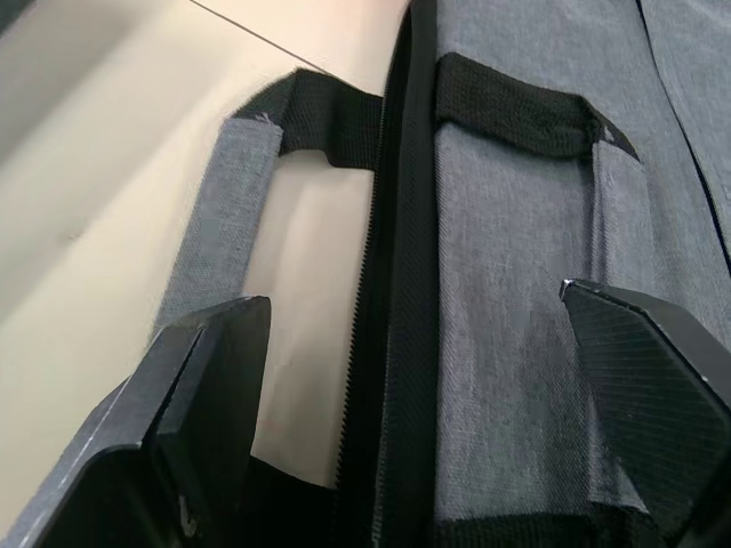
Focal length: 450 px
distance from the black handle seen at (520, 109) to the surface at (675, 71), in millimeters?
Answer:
Just about 97 millimeters.
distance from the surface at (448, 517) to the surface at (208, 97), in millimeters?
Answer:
Just about 137 millimeters.
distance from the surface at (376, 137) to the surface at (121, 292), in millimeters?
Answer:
Just about 91 millimeters.
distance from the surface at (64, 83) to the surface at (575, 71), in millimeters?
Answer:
Just about 176 millimeters.
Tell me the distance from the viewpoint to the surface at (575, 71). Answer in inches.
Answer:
I'd estimate 6.7 inches.
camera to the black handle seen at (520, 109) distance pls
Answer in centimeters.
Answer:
Roughly 14.2 centimeters.
